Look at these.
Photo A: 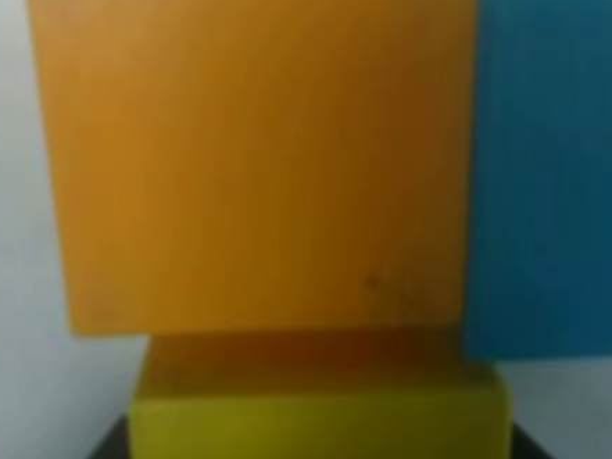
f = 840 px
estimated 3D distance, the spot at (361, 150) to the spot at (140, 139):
2.4 cm
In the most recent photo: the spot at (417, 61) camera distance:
9.1 cm
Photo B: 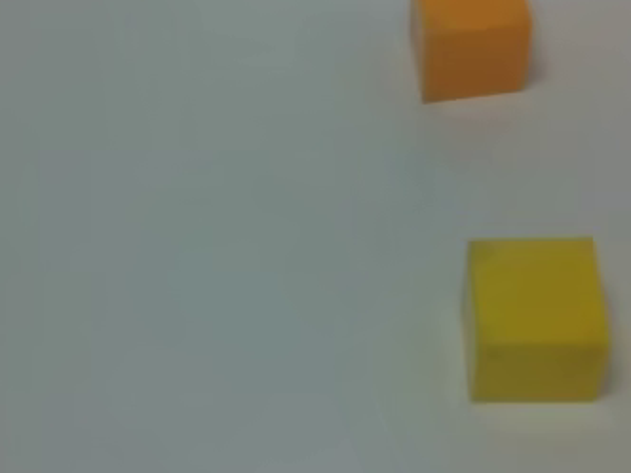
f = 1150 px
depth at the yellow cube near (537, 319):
34.8 cm
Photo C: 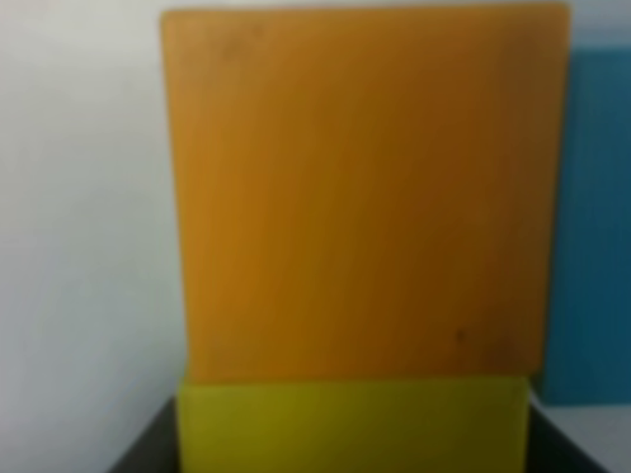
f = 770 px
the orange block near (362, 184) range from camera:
9.7 cm
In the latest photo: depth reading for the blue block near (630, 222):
10.4 cm
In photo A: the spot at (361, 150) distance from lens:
9.4 cm
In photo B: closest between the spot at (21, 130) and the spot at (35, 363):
the spot at (35, 363)
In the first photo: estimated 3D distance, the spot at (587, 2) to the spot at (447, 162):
2.2 cm
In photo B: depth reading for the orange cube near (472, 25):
42.6 cm
